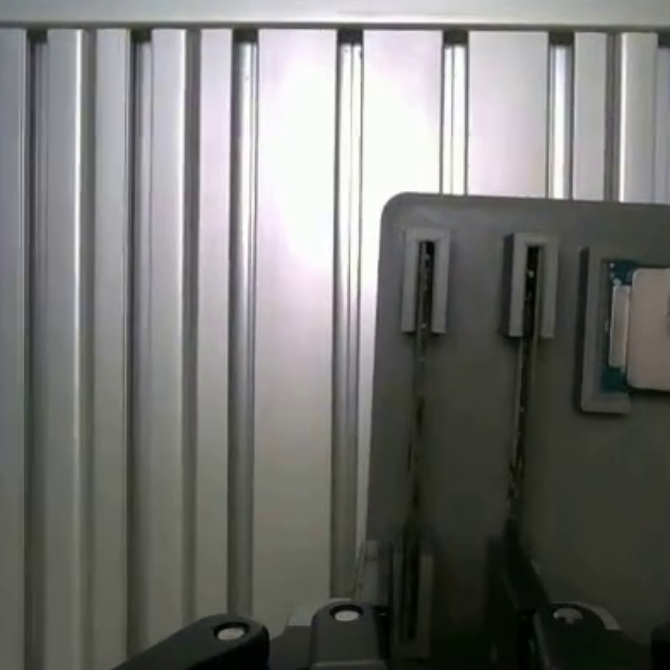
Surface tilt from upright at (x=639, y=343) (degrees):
85 degrees
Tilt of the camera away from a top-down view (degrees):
6 degrees
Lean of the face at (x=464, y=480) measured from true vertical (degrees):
89 degrees
